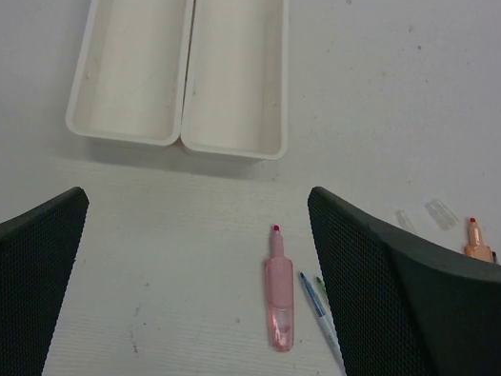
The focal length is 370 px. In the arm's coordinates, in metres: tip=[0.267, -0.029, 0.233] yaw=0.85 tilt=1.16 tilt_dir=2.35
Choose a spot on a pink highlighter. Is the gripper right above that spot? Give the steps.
Pink highlighter: at (278, 267)
Going straight down, the gripper lands at: (167, 247)
Error right in the image ≈ 0.107 m
Error up in the image ≈ -0.018 m
Image right, in the arm's axes = (cos(yaw), sin(yaw)) = (cos(0.85), sin(0.85)) = (0.660, 0.751)
Image up, in the arm's axes = (-sin(yaw), cos(yaw)) = (-0.751, 0.660)
Move = error right · image right + error up · image up = 0.107 · (0.660, 0.751) + (-0.018) · (-0.751, 0.660) = (0.084, 0.068) m
Goal = tip + move = (0.267, -0.029) + (0.084, 0.068) = (0.351, 0.039) m
Length of the move = √(0.084² + 0.068²) = 0.108 m
Lined up (within 0.02 m)? 0.108 ≥ 0.02, so no
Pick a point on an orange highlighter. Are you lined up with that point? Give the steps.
Orange highlighter: at (475, 249)
Going straight down, the gripper lands at: (167, 247)
Error right in the image ≈ 0.341 m
Error up in the image ≈ -0.001 m
Image right, in the arm's axes = (cos(yaw), sin(yaw)) = (cos(0.85), sin(0.85)) = (0.660, 0.751)
Image up, in the arm's axes = (-sin(yaw), cos(yaw)) = (-0.751, 0.660)
Move = error right · image right + error up · image up = 0.341 · (0.660, 0.751) + (-0.001) · (-0.751, 0.660) = (0.226, 0.255) m
Goal = tip + move = (0.267, -0.029) + (0.226, 0.255) = (0.493, 0.226) m
Length of the move = √(0.226² + 0.255²) = 0.341 m
Lined up (within 0.02 m)? 0.341 ≥ 0.02, so no
